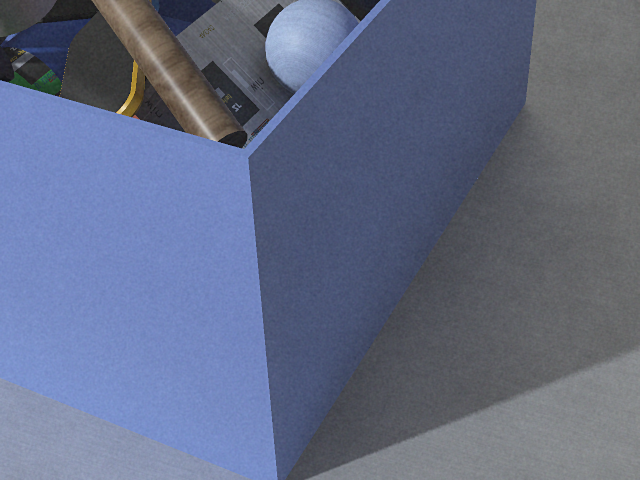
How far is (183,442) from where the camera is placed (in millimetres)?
609

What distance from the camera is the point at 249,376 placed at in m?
0.542

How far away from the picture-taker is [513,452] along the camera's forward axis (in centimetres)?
60.8

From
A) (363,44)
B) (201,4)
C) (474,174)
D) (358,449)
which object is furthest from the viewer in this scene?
(201,4)

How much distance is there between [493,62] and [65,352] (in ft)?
1.113

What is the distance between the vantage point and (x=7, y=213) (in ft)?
1.812

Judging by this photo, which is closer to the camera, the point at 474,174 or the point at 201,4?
the point at 474,174

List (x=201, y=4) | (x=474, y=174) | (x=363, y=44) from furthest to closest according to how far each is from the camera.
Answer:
(x=201, y=4)
(x=474, y=174)
(x=363, y=44)

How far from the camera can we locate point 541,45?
922 mm

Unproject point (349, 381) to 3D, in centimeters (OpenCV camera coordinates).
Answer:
(1.7, 8.2, 65.0)

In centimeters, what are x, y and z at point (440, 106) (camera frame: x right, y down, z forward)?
(7.2, -7.9, 66.4)

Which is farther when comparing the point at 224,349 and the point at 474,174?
the point at 474,174

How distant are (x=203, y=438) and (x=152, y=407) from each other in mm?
32

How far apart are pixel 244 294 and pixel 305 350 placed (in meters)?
0.079

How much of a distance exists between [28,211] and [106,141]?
82 mm

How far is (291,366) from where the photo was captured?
0.560 meters

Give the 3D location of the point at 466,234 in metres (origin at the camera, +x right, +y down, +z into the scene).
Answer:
(0.098, -0.004, 0.745)

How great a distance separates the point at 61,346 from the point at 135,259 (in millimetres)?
108

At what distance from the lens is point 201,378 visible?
56.2cm

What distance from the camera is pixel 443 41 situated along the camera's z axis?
24.99 inches

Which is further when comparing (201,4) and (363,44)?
(201,4)

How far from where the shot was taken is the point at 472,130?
743 mm

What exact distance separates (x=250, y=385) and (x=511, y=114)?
37.1 centimetres
